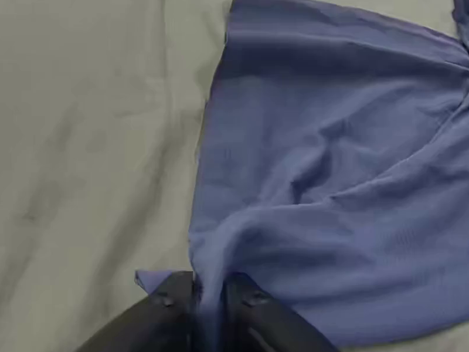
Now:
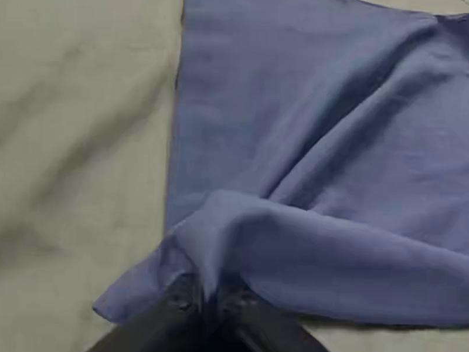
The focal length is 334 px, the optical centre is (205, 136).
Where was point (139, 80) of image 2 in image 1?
[141, 153]
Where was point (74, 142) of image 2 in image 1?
[99, 245]
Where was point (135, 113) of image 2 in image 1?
[148, 196]
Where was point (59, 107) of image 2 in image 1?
[72, 206]
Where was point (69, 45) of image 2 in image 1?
[58, 119]
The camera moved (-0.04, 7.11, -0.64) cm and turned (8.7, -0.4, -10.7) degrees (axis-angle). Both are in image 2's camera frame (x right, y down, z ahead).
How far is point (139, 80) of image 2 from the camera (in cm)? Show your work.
Same point in image 1: (141, 153)
Lens distortion: small
With the camera's turn undone = (141, 153) rotated by (-8.7, 0.4, 10.7) degrees = (136, 192)
Disparity in y = 192 - 80 = 112 px
Pixels from centre = 192 - 136 = 56 px
Depth = (focal length · move down - pixels from centre · move ahead) / disparity = (334 · 7.11 - 56 · (-0.64)) / 112 = (2374.74 - (-35.84)) / 112 = 2410.58 / 112 = 21.5 cm
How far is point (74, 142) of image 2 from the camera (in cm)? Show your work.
Same point in image 1: (99, 245)
Lens distortion: too large to triangulate
Depth ≈ 17.0 cm
